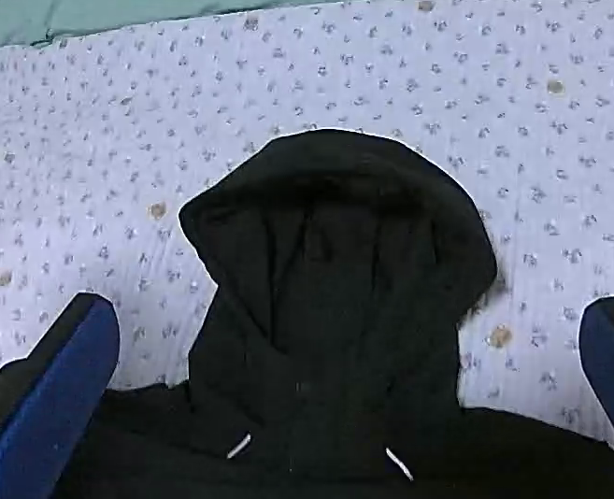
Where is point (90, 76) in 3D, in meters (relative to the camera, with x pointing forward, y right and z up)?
(0.794, -0.332, 0.249)

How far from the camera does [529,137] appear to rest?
22.49 inches

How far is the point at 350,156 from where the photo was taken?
1.566ft

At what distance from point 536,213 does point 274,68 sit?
1.237ft

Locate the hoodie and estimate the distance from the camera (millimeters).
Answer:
(337,358), 501 millimeters

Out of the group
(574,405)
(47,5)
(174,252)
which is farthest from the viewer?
(47,5)

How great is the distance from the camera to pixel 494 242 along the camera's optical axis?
52.9 centimetres

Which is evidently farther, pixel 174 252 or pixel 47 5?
pixel 47 5

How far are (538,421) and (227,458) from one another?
259mm

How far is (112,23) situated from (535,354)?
2.539 ft

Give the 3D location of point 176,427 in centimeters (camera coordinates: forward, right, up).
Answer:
(49.2, -11.7, -16.3)

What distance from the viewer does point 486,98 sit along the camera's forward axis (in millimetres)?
608

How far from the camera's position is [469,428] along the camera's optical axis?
44.5cm

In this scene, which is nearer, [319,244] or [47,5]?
[319,244]

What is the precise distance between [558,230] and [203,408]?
0.37 meters

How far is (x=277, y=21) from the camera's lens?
74.4cm

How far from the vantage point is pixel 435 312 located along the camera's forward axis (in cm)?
50.7

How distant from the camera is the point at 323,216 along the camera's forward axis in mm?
559
